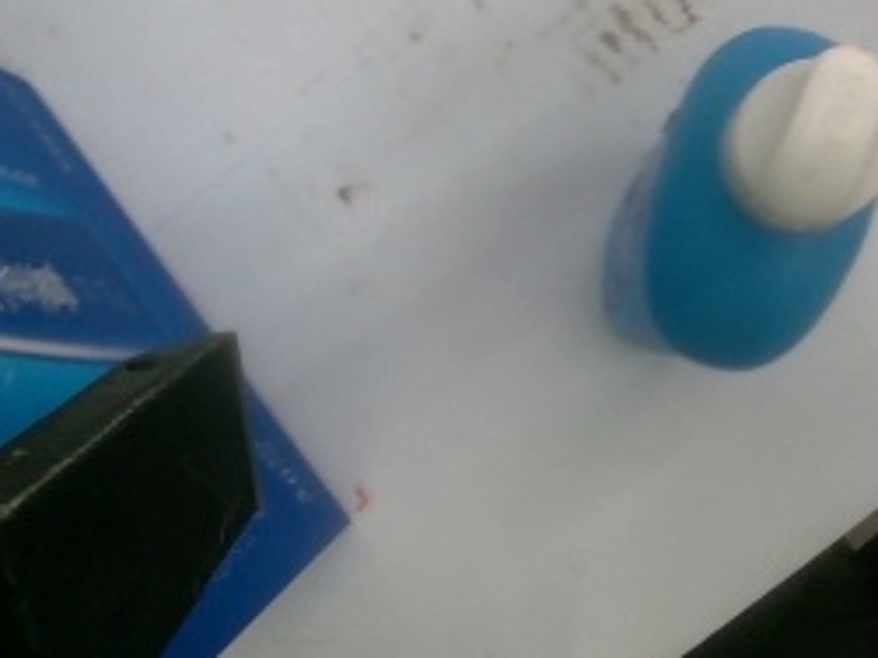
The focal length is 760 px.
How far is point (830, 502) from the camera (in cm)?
34.1
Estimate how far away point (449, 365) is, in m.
0.34
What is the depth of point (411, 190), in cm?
33.7
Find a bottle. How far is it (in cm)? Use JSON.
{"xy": [753, 204], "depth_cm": 15.6}
